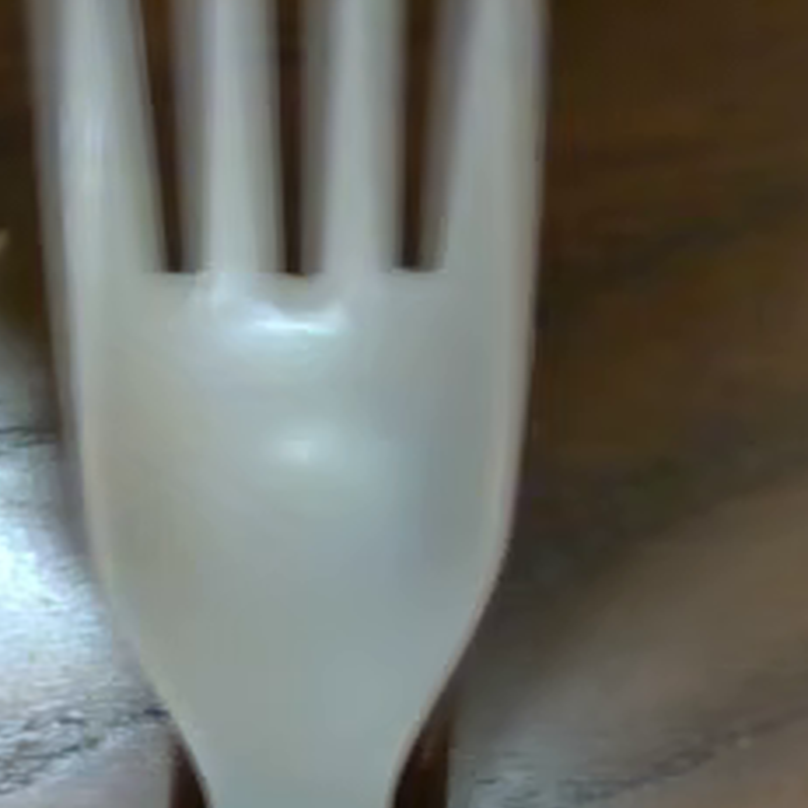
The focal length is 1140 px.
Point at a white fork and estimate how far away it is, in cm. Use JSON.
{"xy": [295, 407], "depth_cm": 6.7}
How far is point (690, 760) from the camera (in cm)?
8.5
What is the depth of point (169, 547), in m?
0.073
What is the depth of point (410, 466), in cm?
6.9
